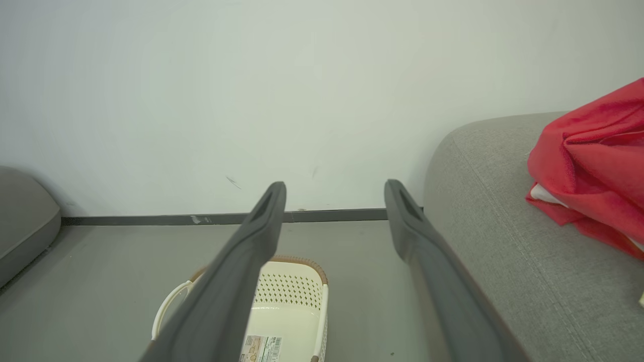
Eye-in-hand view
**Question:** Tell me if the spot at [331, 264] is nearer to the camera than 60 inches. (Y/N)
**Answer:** Y

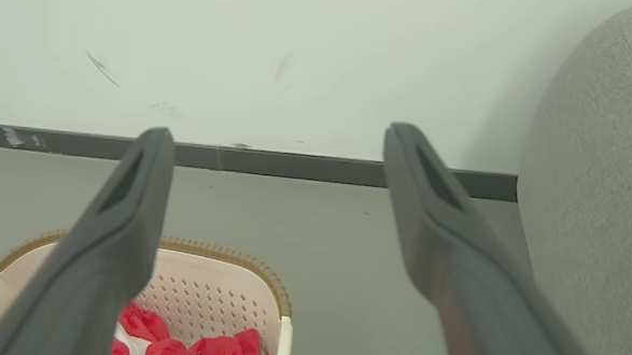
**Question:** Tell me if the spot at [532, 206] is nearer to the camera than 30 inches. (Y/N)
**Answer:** Y

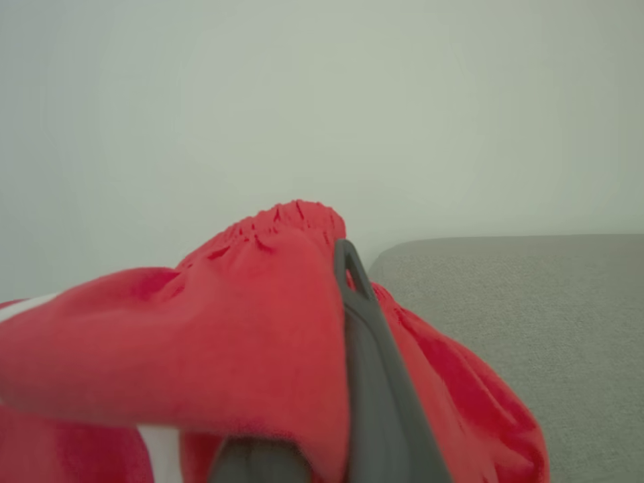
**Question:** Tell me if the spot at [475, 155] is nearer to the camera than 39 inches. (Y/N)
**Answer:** Y

